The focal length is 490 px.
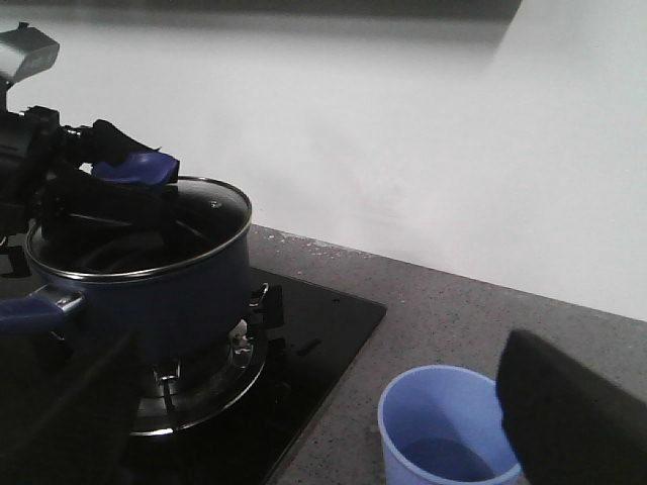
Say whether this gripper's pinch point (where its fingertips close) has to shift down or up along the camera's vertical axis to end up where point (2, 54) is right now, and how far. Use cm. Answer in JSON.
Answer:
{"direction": "up", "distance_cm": 14.3}

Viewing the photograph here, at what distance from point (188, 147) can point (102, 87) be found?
0.549ft

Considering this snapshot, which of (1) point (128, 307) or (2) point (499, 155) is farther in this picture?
(2) point (499, 155)

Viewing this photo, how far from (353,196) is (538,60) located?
248mm

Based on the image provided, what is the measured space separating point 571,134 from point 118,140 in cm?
39.5

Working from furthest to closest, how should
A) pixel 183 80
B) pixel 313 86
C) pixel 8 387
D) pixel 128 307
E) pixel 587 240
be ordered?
pixel 183 80 > pixel 313 86 > pixel 587 240 > pixel 8 387 > pixel 128 307

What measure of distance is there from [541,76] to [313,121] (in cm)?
24.7

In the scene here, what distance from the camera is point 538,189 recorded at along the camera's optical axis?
0.493m

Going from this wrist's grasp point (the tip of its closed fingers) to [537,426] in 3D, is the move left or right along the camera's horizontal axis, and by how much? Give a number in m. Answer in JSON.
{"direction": "right", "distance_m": 0.042}

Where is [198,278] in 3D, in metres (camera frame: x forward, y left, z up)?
(0.349, 0.091, -0.033)

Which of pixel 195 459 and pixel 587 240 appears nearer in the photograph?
pixel 195 459

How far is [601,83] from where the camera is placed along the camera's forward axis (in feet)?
1.408

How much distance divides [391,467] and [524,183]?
33.2cm

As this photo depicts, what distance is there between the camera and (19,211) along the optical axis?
32.6 centimetres

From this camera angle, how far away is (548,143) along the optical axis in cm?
47.0

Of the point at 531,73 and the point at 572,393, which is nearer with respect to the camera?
the point at 572,393

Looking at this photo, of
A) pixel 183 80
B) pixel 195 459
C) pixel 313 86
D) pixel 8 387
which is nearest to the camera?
pixel 195 459

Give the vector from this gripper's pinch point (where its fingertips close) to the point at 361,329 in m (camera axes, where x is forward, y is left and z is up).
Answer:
(0.375, -0.033, -0.066)

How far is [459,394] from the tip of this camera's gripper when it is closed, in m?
0.222

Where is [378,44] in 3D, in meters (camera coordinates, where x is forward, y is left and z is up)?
(0.508, -0.052, 0.191)

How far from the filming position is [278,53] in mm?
566

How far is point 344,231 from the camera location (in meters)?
0.634

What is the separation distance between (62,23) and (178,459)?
25.27 inches

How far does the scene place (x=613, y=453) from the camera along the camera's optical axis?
78 mm

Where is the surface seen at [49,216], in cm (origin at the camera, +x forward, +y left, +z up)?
(34.6, 19.3, 1.1)

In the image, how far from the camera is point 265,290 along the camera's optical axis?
453 mm

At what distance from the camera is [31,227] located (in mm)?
363
